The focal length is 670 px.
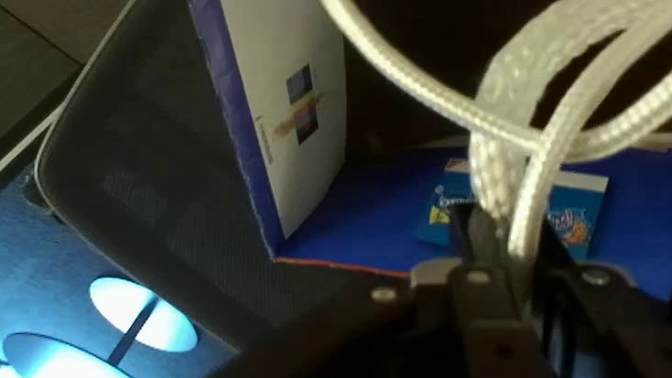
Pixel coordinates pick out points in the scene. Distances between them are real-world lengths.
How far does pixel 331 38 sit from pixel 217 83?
0.067 meters

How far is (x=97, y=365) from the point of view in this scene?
295.2 centimetres

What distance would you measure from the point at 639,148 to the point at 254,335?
1.137 ft

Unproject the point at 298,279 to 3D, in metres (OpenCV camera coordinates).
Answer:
(-0.030, 0.074, 0.556)

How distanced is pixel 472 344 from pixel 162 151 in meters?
0.452

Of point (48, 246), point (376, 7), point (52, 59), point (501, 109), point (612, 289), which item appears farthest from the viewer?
point (48, 246)

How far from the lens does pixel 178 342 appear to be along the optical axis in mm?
3531

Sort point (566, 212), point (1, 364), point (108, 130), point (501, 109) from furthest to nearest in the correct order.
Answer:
1. point (1, 364)
2. point (108, 130)
3. point (566, 212)
4. point (501, 109)

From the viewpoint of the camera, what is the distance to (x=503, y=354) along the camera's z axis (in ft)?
0.317

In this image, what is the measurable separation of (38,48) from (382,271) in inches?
86.43

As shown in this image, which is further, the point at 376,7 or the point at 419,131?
the point at 419,131

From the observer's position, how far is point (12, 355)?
10.725ft

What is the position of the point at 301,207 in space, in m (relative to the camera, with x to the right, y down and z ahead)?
(-0.017, 0.009, 0.351)

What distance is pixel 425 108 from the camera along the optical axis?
0.374m

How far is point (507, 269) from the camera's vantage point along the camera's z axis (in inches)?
5.56

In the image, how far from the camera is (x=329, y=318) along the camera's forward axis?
0.115 meters

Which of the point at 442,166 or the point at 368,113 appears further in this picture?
the point at 368,113

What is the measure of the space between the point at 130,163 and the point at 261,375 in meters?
0.434

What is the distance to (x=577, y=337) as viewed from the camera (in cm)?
12.1

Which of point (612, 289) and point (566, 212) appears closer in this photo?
point (612, 289)

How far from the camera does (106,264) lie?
10.560ft

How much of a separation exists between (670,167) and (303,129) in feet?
0.557

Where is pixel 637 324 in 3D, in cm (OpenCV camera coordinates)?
(4.8, 2.1, 10.4)
